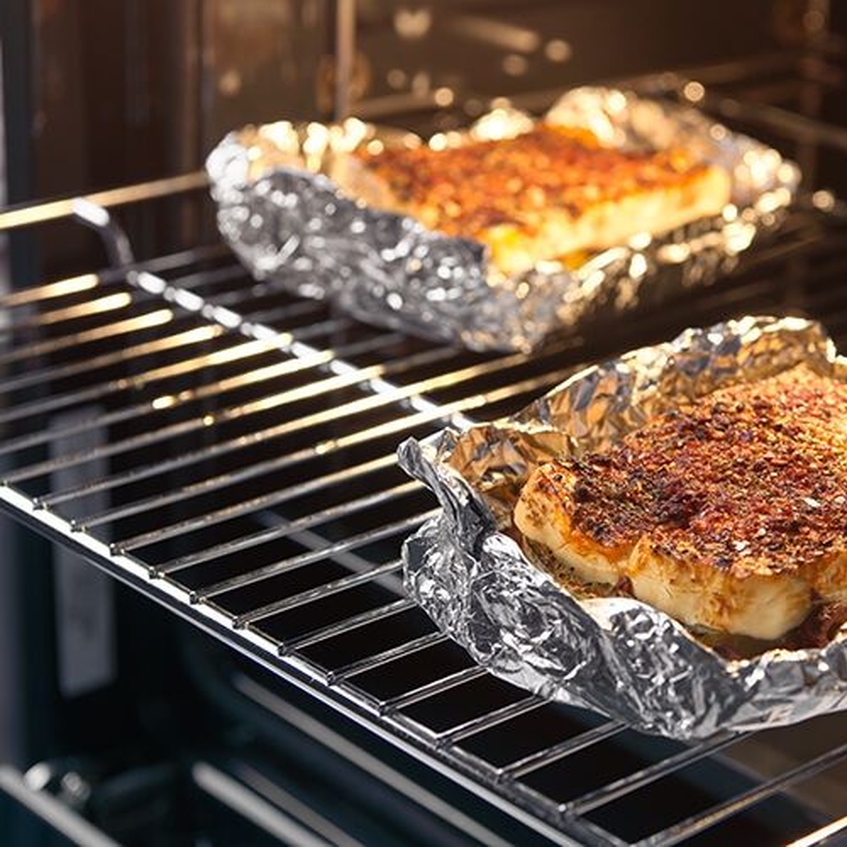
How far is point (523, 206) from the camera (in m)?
0.870
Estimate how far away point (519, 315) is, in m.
0.829
